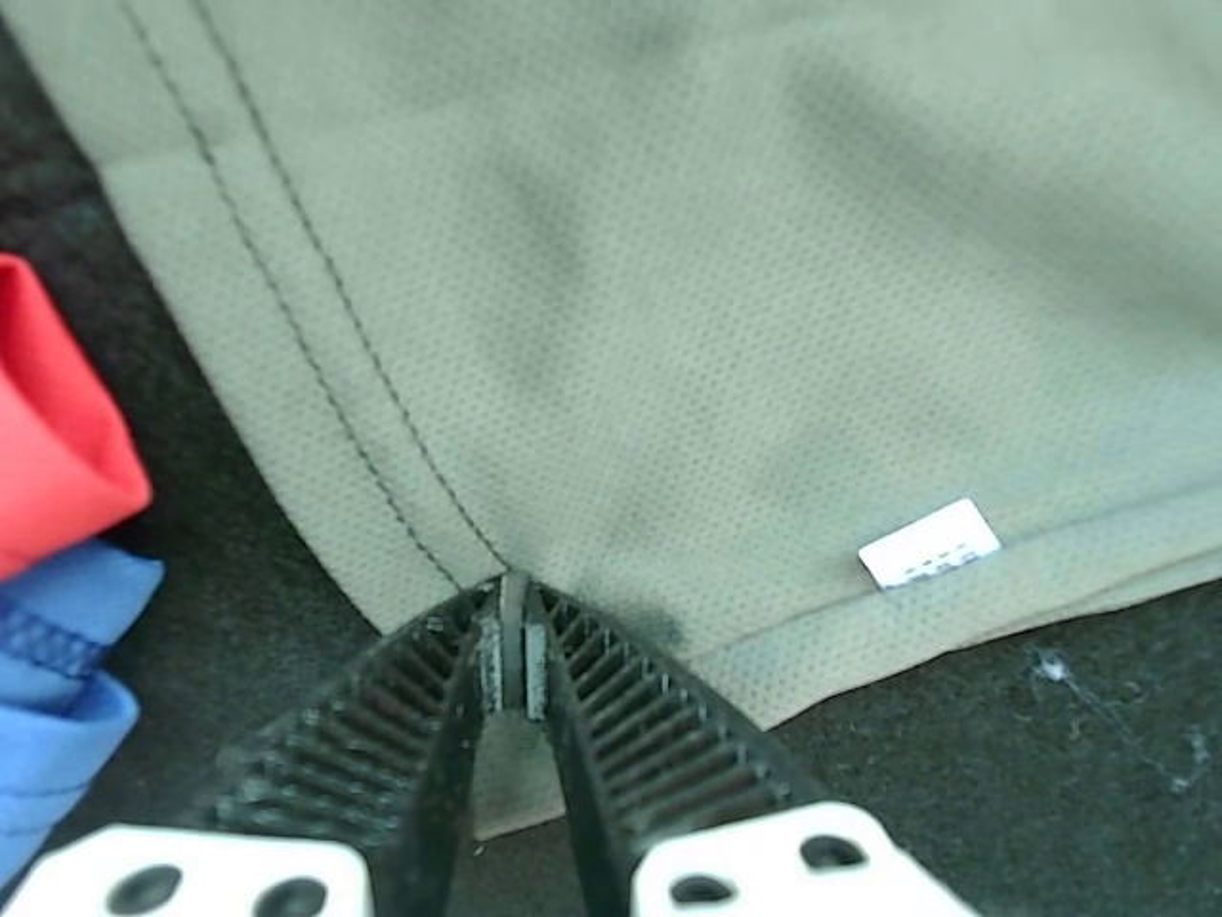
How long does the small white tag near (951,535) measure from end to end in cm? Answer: 2.1
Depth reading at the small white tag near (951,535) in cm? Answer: 14.1
